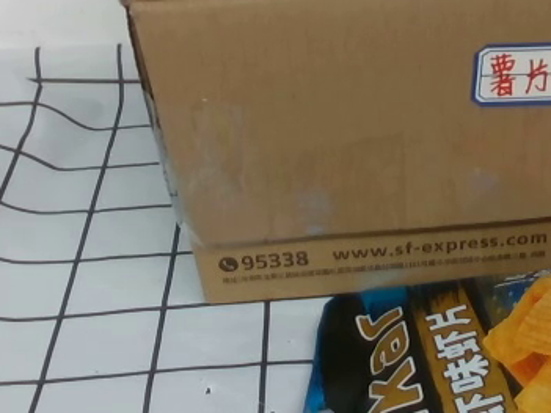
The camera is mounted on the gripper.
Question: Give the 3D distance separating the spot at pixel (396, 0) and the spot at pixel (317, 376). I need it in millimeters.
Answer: They're about 156 mm apart.

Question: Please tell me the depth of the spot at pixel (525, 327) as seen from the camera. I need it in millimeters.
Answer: About 345 mm from the camera.

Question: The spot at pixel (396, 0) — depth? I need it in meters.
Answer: The camera is 0.342 m from the spot at pixel (396, 0).

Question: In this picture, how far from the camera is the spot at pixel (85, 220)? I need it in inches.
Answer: I'd estimate 20.0 in.

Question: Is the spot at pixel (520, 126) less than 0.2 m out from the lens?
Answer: no

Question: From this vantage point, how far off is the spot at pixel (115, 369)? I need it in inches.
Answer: About 16.5 in from the camera.

